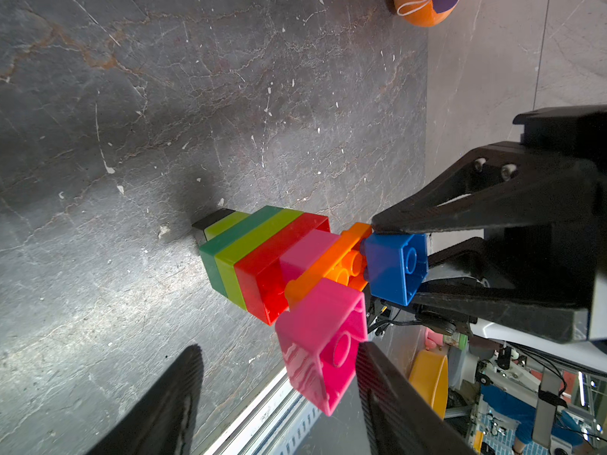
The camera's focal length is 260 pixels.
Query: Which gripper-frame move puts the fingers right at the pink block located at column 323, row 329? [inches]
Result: From the current fingertip position, the pink block located at column 323, row 329 is reached by moving 0.5 in to the right, 0.8 in up and 0.2 in back.
